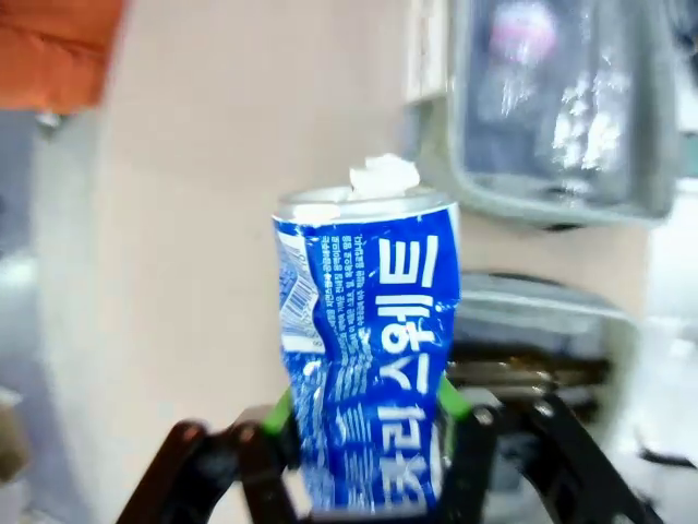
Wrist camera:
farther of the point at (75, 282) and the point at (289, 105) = point at (75, 282)
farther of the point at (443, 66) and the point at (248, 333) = point at (248, 333)
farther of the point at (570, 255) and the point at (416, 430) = point at (570, 255)
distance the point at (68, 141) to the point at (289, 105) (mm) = 1393
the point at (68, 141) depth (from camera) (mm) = 1203
